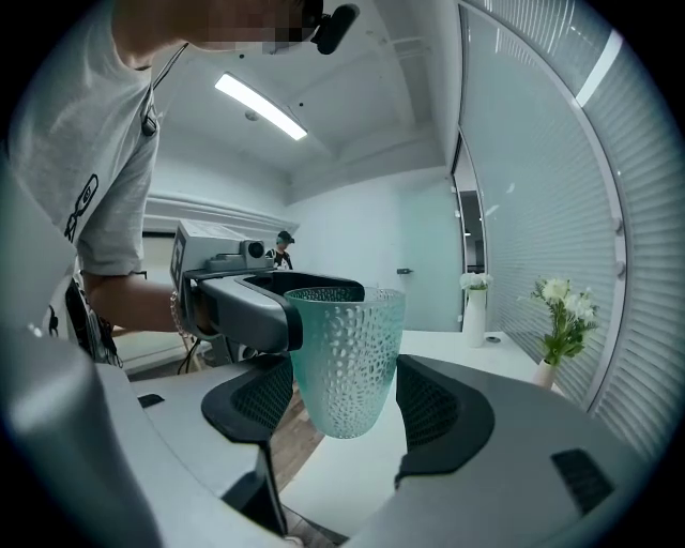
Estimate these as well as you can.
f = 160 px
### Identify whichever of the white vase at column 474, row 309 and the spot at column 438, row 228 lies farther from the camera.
the spot at column 438, row 228

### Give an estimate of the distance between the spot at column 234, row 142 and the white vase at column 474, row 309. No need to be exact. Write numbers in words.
twelve feet

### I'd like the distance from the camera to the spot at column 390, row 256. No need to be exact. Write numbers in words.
eight feet

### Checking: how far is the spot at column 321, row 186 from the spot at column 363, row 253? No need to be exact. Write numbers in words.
five feet

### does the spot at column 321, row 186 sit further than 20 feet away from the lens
nope

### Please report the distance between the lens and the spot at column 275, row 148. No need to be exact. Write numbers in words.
eight feet

